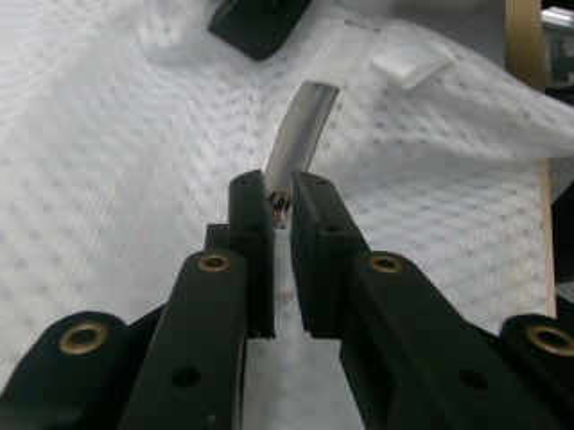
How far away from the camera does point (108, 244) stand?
0.12 meters

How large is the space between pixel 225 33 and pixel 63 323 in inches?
5.20

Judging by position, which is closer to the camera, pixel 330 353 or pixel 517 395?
pixel 517 395

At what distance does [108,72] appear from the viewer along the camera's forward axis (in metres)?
0.15

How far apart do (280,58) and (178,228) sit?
0.272 feet

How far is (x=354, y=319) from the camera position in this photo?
7.9 centimetres

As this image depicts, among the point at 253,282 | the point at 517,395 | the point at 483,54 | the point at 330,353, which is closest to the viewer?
the point at 517,395

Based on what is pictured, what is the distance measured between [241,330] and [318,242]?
0.03m

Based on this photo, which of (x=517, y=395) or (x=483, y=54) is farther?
(x=483, y=54)

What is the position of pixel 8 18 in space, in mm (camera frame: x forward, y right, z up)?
(154, -119, 84)

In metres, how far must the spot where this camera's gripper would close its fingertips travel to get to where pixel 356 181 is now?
0.04

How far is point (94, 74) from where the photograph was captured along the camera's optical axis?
0.15 m

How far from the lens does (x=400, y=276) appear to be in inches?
2.86

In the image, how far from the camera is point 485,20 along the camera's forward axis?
0.691ft

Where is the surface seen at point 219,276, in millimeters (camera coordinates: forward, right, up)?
(71, -13, -11)

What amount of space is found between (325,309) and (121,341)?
43 mm

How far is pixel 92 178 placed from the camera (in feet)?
0.42

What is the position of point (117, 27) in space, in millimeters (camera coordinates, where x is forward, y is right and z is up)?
(156, -71, 78)

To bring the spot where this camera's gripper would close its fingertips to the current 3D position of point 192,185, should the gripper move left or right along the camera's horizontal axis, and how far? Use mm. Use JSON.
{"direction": "left", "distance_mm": 33}

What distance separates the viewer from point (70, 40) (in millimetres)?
150

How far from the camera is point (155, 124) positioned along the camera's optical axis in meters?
0.14

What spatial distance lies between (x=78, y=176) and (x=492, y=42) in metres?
0.20

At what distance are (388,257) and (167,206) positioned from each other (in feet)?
0.27

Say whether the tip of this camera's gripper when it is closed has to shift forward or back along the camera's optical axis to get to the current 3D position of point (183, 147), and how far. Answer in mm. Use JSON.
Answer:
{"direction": "forward", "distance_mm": 31}

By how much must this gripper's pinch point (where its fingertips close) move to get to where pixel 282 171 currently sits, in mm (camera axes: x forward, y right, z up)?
(17, -1, 17)

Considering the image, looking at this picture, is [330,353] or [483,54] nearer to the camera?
[330,353]

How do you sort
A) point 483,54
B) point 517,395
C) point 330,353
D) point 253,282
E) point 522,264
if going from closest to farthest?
1. point 517,395
2. point 253,282
3. point 330,353
4. point 522,264
5. point 483,54
